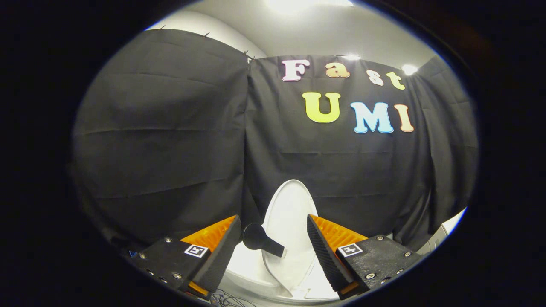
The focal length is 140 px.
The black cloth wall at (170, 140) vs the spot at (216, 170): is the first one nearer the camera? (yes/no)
Yes
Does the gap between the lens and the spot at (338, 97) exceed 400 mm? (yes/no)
Yes
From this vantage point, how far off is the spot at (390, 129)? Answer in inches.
About 34.7 in
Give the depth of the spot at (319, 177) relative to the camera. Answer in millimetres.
About 1019 mm
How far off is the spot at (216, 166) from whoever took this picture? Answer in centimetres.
About 83.1 cm
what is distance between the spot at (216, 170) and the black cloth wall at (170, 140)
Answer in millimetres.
About 369 mm
